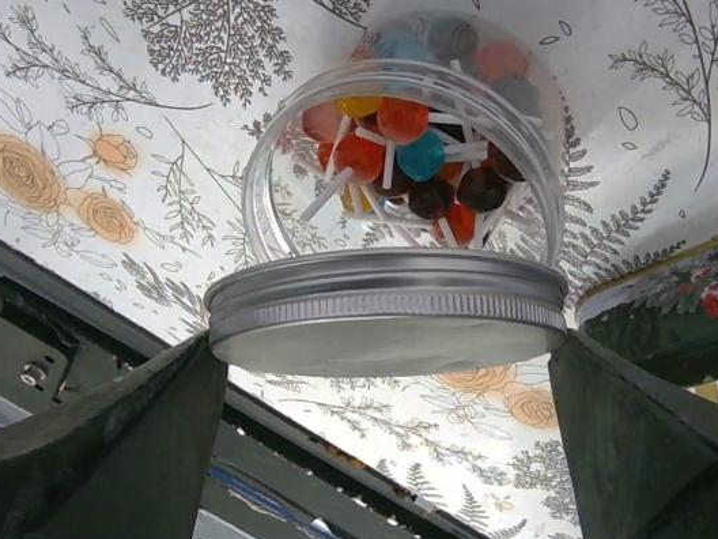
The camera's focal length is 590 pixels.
> Depth check: is the lid @ [385, 323] in front of pixel [162, 278] from the camera's point of view? If it isn't there, say "null".
Yes
> Is a jar visible?
Yes
> Is pixel [342, 208] nearer the camera than pixel [634, 486] is?
No
> Estimate the real-world distance between pixel [303, 282] and pixel [699, 459]. In inches, please. Just the number.
2.8
